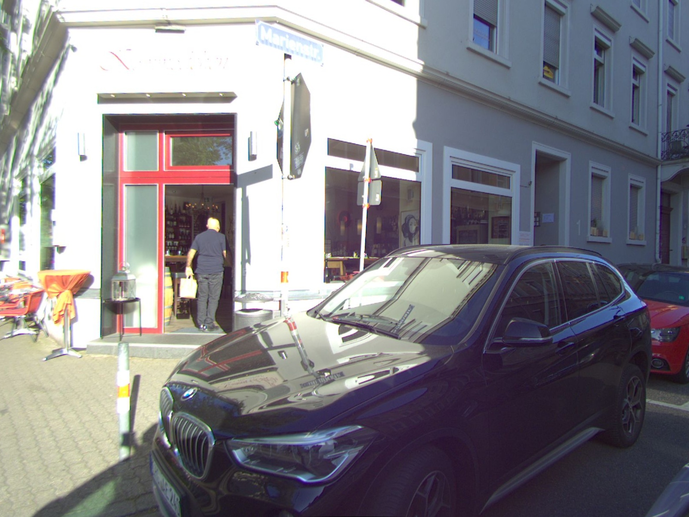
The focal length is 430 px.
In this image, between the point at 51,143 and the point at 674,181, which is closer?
the point at 51,143

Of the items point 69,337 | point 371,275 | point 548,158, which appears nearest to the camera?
point 371,275

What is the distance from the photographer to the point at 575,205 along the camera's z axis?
11.0 metres

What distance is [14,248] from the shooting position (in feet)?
36.9

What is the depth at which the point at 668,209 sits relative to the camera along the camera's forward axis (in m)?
15.6

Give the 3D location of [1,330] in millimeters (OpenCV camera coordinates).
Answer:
(-5754, 1162, 7345)

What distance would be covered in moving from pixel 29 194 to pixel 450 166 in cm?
884

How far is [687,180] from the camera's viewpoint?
15.7m

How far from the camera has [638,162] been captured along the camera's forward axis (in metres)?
13.2

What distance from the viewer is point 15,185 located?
1126cm

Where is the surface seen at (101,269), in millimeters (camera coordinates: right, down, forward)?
(-3444, 153, 6172)

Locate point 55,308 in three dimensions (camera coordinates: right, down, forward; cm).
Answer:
(-371, 62, 561)

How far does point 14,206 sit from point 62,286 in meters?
7.56

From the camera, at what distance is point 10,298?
800 cm

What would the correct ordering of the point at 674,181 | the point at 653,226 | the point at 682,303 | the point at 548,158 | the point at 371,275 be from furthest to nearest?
1. the point at 674,181
2. the point at 653,226
3. the point at 548,158
4. the point at 682,303
5. the point at 371,275

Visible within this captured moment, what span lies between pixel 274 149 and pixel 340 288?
3.05m

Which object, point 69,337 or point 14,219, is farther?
point 14,219

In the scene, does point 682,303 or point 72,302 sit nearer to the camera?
point 682,303

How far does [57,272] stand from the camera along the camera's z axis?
5499mm

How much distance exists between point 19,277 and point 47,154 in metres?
3.76

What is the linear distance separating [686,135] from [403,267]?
59.0ft

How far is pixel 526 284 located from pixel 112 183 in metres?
5.79

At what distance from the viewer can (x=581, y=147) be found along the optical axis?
36.1ft
